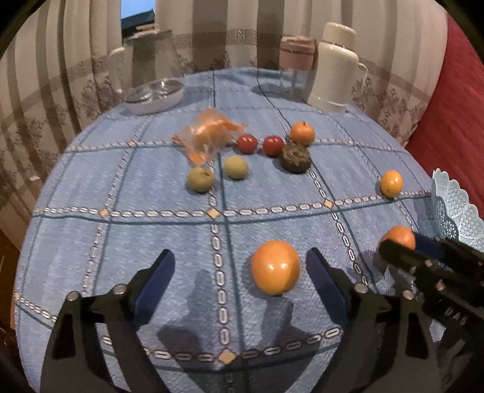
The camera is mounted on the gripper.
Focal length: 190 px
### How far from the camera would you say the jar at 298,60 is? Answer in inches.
12.9

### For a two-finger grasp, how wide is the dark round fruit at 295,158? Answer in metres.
0.041

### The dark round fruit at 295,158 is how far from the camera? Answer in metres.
0.219

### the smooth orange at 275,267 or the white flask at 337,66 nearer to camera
smooth orange

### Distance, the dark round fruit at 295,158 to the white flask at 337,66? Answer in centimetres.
32.0

